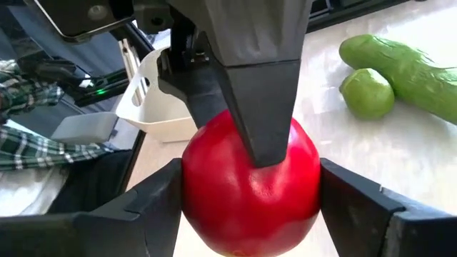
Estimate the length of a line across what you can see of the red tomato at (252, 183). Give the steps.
Physical size ≈ 5.4 cm
Edge pixels: (183, 183), (318, 183)
Size in the image = 318 - 183 = 135 px
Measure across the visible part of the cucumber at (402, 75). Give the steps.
Physical size ≈ 4.5 cm
Edge pixels: (394, 93), (415, 49)
Size in the image = √((415 - 394)² + (93 - 49)²) = 49 px
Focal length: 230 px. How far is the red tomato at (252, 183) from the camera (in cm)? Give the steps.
Depth = focal length × physical size / size in the image = 230 × 5.4 / 135 = 9.2 cm
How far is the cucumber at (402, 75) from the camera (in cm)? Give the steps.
Depth = focal length × physical size / size in the image = 230 × 4.5 / 49 = 21.1 cm
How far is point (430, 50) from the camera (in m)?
0.263
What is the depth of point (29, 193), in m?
0.606
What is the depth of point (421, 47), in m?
0.271
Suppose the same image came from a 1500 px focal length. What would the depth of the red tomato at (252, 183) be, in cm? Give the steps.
Depth = focal length × physical size / size in the image = 1500 × 5.4 / 135 = 60.0 cm
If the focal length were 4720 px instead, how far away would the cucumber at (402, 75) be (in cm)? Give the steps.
Depth = focal length × physical size / size in the image = 4720 × 4.5 / 49 = 433.5 cm
